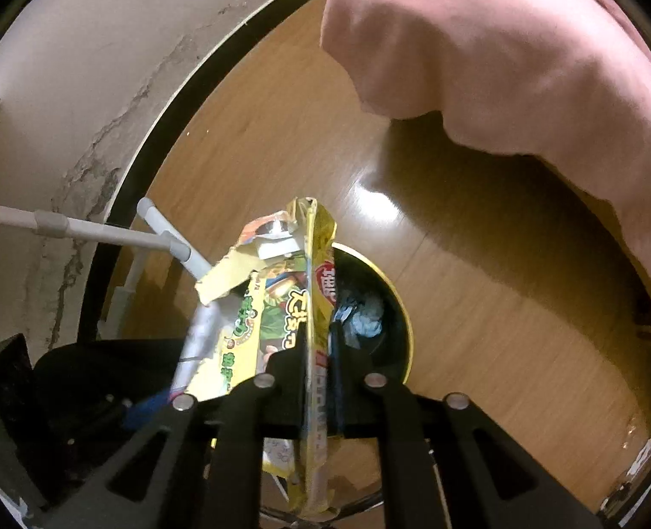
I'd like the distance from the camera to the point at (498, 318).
About 37.0 centimetres.
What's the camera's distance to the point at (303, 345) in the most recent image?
About 9.9 centimetres.
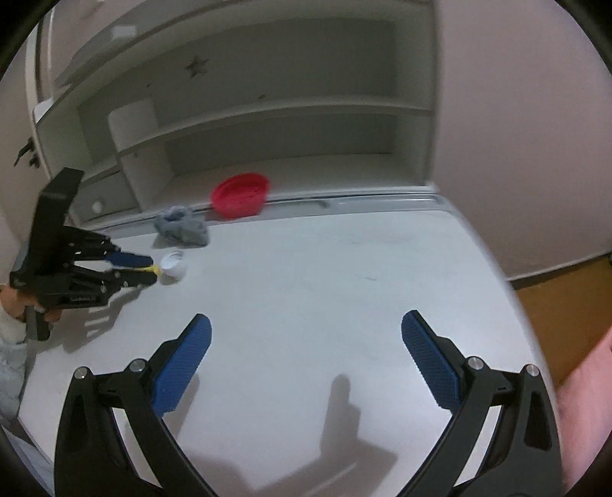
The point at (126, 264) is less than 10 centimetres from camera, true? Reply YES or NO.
NO.
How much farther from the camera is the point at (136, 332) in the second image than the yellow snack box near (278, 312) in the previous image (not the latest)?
4.2 centimetres.
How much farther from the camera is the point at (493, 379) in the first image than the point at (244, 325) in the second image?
16.8 centimetres.
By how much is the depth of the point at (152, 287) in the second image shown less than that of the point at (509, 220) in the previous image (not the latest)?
14.5 centimetres.
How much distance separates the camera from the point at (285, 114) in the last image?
About 27.2 centimetres.
